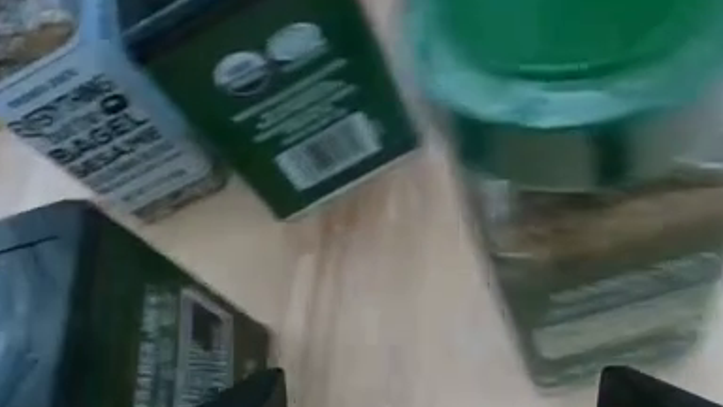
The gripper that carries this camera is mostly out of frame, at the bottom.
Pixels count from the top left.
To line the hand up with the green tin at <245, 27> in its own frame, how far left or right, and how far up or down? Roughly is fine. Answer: 0.04 m left / 0.07 m up
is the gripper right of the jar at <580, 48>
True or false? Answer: false
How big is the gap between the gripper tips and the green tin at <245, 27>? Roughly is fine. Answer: 0.10 m
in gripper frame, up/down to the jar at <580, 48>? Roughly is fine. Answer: 0.06 m up
